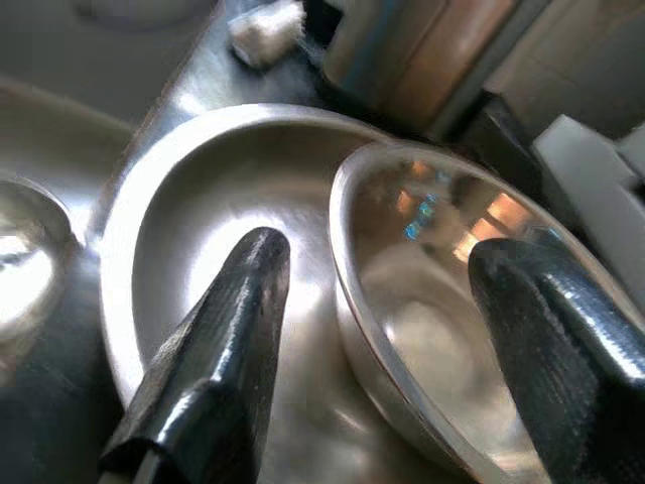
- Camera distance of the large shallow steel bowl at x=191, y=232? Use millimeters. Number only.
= 141
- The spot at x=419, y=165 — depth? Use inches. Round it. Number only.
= 7
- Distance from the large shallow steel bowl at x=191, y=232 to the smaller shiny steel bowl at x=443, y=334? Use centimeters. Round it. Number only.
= 11
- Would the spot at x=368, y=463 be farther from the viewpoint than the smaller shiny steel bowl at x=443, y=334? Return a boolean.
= False
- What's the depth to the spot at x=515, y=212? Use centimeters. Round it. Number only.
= 18
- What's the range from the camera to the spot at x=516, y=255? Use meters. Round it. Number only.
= 0.08
